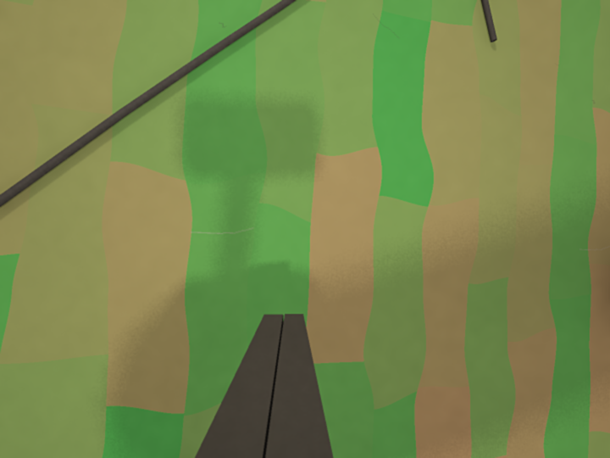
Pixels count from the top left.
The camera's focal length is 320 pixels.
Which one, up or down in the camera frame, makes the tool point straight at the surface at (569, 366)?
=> Down.
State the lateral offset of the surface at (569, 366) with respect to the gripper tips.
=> Approximately 21.2 cm right.
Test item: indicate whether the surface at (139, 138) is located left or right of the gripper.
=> Looks like left.
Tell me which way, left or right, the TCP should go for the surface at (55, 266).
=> That's left.
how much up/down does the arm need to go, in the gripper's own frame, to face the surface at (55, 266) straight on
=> That's 0.5 cm up, gripper frame.
